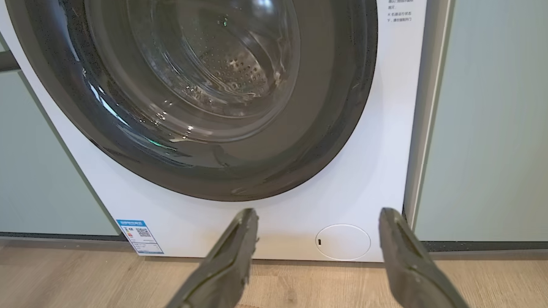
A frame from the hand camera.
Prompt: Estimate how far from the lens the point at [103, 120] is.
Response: Roughly 52.4 centimeters from the viewpoint.

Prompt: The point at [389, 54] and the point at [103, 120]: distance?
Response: About 45.1 centimeters.

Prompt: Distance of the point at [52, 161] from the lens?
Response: Roughly 64.0 centimeters from the viewpoint.

